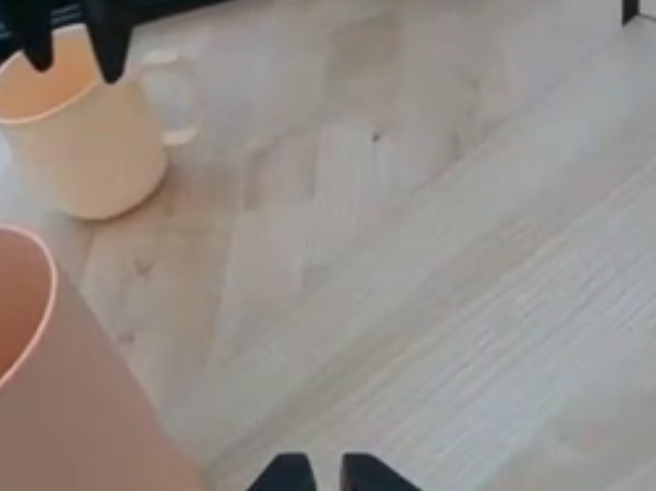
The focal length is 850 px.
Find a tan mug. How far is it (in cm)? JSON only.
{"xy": [82, 131], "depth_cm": 46.7}
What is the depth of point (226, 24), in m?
0.62
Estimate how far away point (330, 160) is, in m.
0.49
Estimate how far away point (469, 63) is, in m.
0.50
